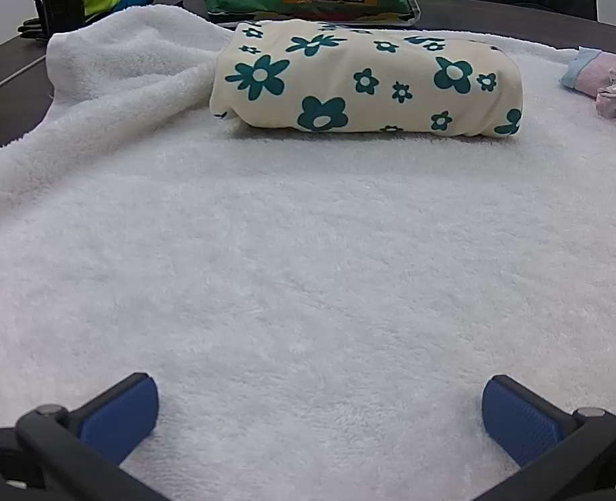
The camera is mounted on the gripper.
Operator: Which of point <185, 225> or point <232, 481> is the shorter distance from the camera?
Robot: Point <232, 481>
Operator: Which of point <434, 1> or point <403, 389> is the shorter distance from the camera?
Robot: Point <403, 389>
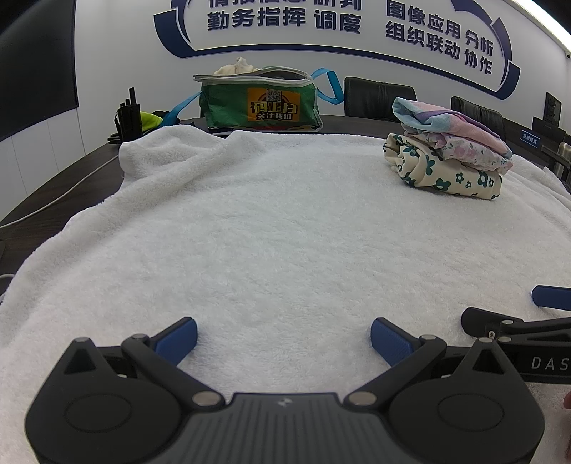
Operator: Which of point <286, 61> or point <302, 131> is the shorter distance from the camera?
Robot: Point <302, 131>
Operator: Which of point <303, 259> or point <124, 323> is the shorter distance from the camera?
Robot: Point <124, 323>
